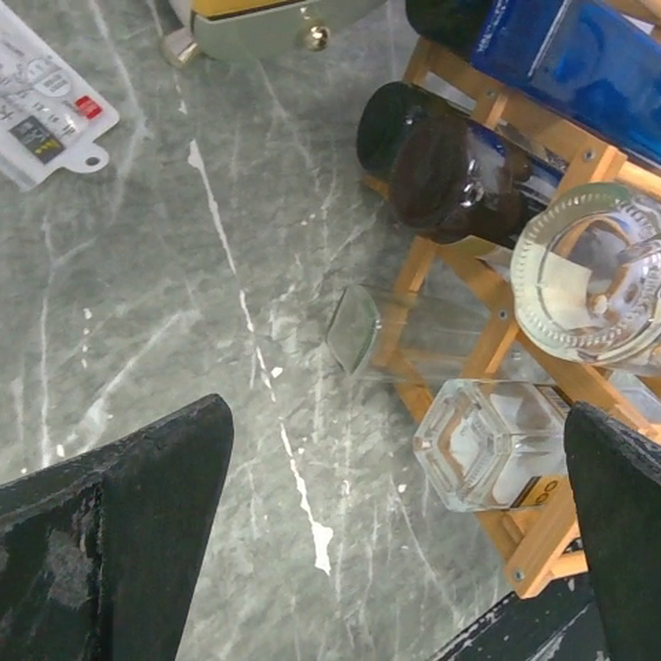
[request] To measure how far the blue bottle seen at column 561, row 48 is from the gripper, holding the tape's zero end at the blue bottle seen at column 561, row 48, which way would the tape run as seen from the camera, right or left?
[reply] left
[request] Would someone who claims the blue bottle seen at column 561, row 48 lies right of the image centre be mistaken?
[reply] no
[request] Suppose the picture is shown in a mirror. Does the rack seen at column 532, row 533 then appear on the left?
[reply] yes
